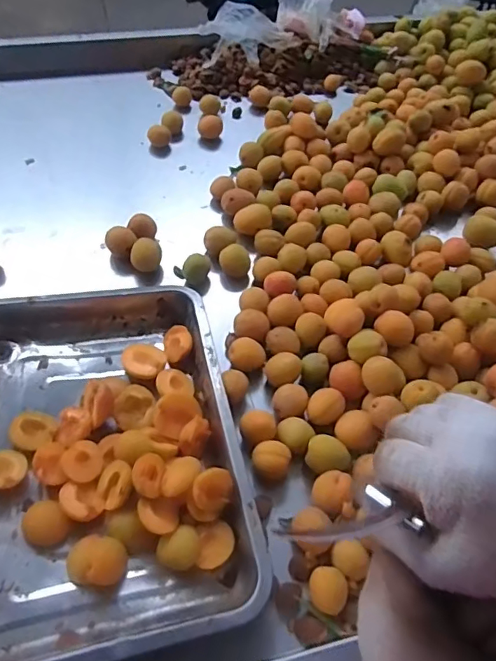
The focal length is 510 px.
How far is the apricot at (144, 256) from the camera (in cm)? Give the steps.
Endpoints: (145, 237), (146, 275)
Real size ≈ 4.9 cm
Size in pixels = sqrt((146 - 145)^2 + (275 - 237)^2) = 38 px
Depth = focal length * real size / size in pixels = 510 * 4.9 / 38 = 65.8 cm
